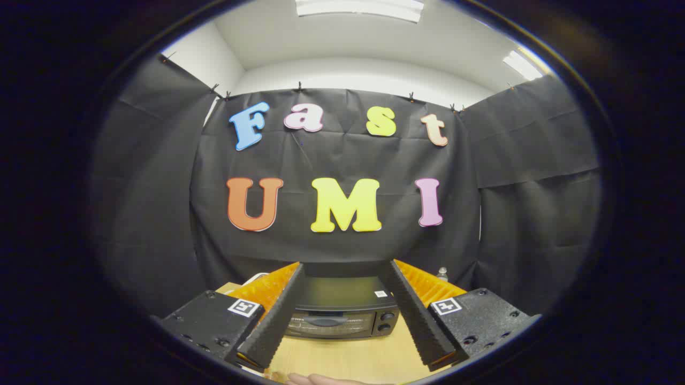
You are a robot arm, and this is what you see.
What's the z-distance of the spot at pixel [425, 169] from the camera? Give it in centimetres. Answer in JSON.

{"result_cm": 99.0}

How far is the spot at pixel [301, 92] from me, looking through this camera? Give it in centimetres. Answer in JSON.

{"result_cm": 100.3}

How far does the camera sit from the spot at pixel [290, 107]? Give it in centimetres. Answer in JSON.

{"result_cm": 97.1}

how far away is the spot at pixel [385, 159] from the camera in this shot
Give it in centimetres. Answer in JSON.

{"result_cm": 98.7}

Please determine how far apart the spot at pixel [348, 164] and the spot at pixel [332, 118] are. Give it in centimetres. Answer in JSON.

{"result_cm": 37.6}

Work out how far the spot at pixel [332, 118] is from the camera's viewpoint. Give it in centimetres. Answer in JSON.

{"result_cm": 98.8}

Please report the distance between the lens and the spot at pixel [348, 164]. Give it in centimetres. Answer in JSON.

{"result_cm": 94.5}

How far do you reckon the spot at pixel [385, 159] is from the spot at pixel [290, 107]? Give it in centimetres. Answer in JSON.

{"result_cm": 74.4}

